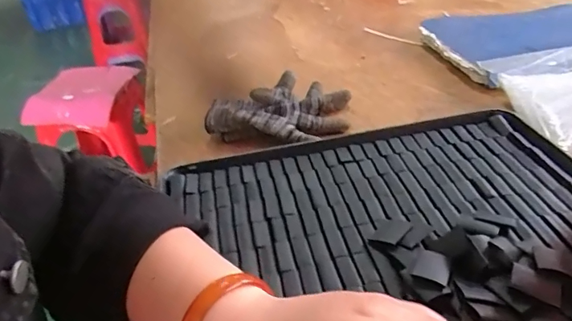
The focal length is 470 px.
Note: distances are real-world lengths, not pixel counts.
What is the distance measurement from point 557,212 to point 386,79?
0.352 m

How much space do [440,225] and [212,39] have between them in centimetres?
92.5

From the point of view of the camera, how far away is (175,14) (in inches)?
53.16

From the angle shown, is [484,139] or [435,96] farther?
[435,96]

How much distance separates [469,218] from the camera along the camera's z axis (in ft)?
1.276

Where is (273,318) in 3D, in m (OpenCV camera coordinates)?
(-0.006, 0.076, 0.224)

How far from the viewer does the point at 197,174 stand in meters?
0.501

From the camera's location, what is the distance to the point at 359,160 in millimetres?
494

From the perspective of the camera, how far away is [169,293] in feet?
0.884

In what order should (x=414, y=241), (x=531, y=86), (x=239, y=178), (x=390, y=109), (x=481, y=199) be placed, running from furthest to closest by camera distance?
(x=390, y=109)
(x=531, y=86)
(x=239, y=178)
(x=481, y=199)
(x=414, y=241)

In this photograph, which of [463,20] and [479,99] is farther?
[463,20]

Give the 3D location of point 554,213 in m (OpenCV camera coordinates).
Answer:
(0.229, 0.046, 0.399)

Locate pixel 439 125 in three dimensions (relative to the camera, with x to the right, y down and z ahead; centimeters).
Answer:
(17.6, -4.0, 53.3)

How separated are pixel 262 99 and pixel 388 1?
0.568 meters

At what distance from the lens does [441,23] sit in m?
0.815

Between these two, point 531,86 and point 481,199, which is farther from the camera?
point 531,86

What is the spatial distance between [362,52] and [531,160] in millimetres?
392

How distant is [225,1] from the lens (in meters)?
1.252

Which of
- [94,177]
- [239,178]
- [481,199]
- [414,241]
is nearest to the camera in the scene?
[94,177]

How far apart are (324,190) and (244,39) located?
0.655 m

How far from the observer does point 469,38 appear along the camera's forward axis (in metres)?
0.764

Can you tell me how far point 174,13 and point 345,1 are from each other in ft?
1.780

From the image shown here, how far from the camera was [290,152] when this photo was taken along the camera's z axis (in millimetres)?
515
